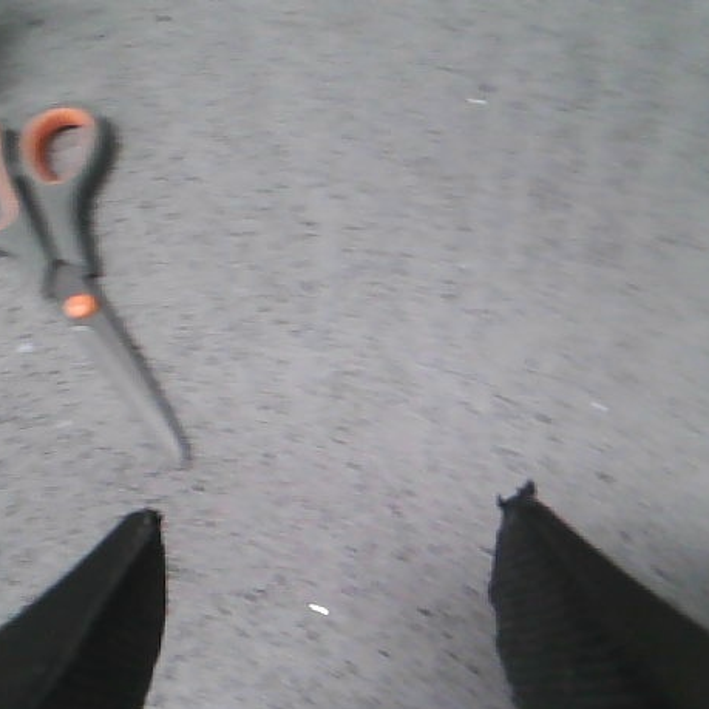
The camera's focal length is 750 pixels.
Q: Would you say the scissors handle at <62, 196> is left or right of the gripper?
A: left
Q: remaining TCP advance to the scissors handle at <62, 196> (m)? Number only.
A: 0.231
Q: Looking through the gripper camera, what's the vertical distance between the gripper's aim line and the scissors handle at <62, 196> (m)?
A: up by 0.020
